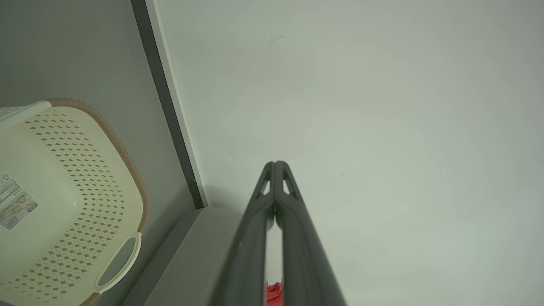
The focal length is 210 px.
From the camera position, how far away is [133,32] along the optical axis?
52.1 cm

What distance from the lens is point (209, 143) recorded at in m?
0.66

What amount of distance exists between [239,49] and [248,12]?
8.1 centimetres

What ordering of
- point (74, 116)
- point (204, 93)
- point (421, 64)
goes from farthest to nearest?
point (204, 93), point (421, 64), point (74, 116)

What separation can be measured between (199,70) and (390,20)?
46.0 cm

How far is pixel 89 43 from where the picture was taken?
0.42 m

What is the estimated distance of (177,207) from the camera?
74.3 centimetres

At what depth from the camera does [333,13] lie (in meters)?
0.42

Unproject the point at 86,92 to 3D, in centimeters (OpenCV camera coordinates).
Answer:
(-39.9, -14.9, 42.5)

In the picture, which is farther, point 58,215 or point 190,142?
point 190,142

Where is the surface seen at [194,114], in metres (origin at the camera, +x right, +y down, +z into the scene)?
(-0.236, -0.144, 0.625)

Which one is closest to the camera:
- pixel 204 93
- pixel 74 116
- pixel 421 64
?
pixel 74 116

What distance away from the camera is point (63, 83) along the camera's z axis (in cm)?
38.0

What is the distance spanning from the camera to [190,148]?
0.69 metres

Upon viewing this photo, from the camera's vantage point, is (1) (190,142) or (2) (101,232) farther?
(1) (190,142)

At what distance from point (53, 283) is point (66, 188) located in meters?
0.19

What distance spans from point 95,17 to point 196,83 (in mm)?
248

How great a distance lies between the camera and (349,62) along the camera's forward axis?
455mm

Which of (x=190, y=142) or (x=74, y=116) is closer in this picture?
(x=74, y=116)

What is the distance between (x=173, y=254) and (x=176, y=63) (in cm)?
53.5

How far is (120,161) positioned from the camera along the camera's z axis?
0.38 metres

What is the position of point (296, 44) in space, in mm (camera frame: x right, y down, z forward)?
(54, -267, 465)

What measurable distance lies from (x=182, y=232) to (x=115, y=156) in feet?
1.16
